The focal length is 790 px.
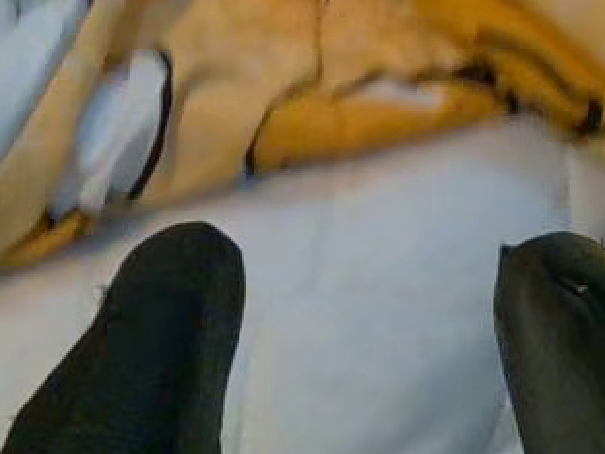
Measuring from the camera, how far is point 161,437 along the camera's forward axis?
0.214 ft

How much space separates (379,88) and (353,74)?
0.058ft

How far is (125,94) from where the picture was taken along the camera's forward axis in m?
0.387

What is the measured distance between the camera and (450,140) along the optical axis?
1.258 ft

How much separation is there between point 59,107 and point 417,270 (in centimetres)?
18.7

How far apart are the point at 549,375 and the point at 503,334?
0.021 metres

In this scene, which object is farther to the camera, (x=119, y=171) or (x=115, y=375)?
(x=119, y=171)

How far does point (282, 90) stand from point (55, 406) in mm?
333

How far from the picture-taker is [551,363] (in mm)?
83

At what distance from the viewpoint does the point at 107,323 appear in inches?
3.15

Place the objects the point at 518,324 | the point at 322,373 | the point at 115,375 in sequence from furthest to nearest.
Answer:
the point at 322,373 > the point at 518,324 > the point at 115,375

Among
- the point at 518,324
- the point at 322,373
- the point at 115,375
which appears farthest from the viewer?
the point at 322,373

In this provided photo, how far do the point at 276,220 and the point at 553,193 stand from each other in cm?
13.2

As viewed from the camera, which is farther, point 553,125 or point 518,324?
point 553,125

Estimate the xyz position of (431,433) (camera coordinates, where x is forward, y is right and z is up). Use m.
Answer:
(0.349, 0.057, -0.091)

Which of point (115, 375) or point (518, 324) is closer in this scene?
point (115, 375)

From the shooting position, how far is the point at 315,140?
380 millimetres

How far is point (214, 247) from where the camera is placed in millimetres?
95

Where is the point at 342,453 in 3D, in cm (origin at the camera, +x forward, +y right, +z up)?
(34.1, 1.7, -9.7)

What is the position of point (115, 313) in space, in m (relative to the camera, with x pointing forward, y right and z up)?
(0.081, -0.019, -0.009)

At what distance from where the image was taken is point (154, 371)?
2.77 inches

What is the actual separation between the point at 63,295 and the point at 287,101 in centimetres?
14.9

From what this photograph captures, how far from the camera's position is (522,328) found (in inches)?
3.73
